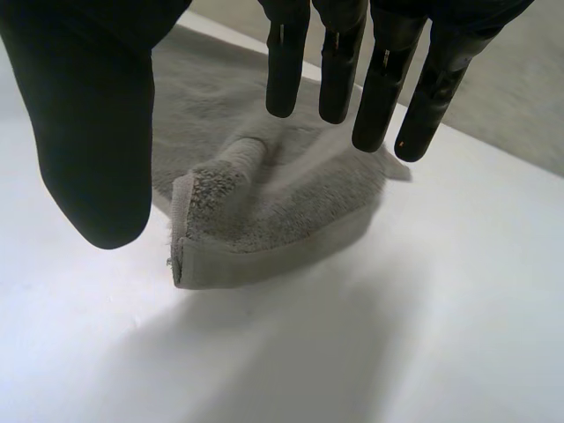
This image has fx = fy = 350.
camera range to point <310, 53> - 758 mm
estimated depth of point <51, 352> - 301 mm
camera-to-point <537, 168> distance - 571 mm
